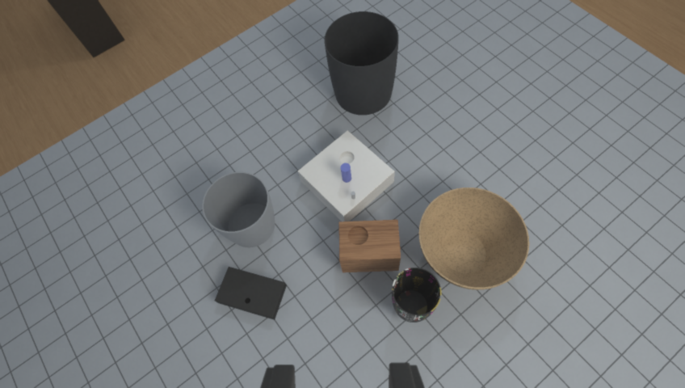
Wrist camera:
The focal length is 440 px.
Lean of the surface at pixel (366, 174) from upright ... 90°
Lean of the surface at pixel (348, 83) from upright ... 2°
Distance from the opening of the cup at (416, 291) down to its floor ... 6.6 centimetres
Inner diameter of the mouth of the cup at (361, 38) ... 8.5 centimetres
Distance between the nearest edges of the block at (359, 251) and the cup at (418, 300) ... 1.9 centimetres
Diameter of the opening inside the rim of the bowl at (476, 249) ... 10.6 centimetres
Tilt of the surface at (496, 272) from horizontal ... 57°
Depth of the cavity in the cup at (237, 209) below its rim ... 6.5 centimetres
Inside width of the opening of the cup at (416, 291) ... 4.4 centimetres
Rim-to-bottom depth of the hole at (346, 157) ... 0.5 centimetres
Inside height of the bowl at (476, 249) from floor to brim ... 5.5 centimetres
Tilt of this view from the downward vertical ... 26°
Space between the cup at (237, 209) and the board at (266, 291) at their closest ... 2.7 centimetres
